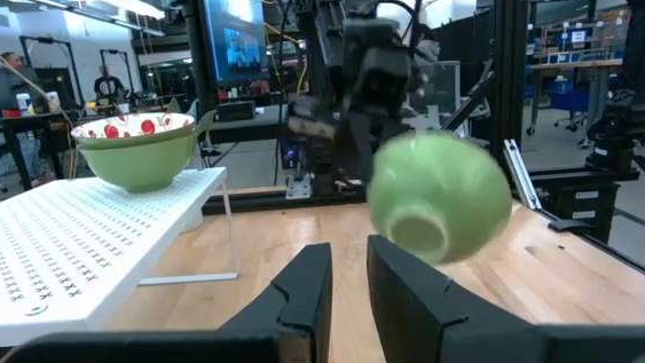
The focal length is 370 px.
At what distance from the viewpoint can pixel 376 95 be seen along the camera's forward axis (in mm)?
395

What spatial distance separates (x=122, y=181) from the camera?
1.197 ft

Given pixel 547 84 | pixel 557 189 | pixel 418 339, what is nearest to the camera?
pixel 418 339

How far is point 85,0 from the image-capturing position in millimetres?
3993

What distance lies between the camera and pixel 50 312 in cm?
17.7

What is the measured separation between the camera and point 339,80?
48.7 centimetres

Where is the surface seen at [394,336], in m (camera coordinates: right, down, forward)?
(0.015, 0.033, 0.080)

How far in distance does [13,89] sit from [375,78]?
432.7 cm

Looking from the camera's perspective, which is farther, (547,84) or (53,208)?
(547,84)

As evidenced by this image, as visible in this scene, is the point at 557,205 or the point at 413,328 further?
the point at 557,205

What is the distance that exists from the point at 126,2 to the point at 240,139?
151.61 inches

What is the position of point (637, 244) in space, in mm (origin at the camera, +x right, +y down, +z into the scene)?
(1612, 323, 1939)

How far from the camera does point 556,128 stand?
4.217 meters

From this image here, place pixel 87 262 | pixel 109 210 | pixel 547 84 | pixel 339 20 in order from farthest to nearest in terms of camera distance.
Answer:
pixel 547 84 → pixel 339 20 → pixel 109 210 → pixel 87 262

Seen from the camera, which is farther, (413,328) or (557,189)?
(557,189)

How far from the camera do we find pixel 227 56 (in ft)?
3.541

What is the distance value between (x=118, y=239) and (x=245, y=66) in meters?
1.042

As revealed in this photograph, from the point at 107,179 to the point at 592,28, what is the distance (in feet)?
17.055

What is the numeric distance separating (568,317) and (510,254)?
135mm

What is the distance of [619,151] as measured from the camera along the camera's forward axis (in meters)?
0.793

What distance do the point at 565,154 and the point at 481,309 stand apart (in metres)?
3.800

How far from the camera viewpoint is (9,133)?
3.215m

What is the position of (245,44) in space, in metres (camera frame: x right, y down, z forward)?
(-0.254, -0.453, 1.212)
